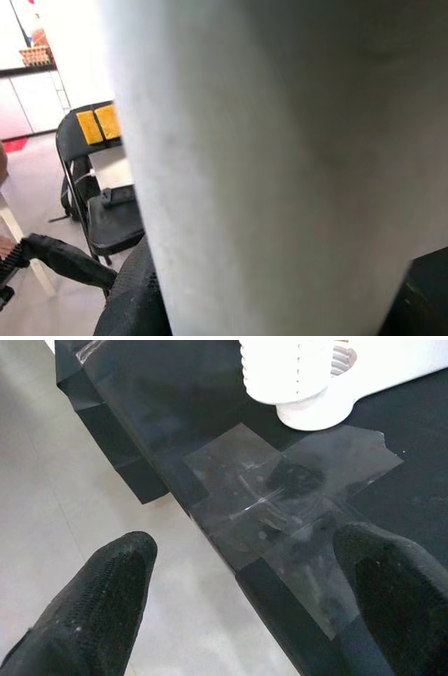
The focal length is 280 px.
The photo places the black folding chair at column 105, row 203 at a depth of 94 centimetres.
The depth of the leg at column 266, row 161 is 5 centimetres.
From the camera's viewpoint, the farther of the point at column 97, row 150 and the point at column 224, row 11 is the point at column 97, row 150.
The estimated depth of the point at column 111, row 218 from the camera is 90 centimetres.
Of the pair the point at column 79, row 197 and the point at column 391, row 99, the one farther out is the point at column 79, row 197.
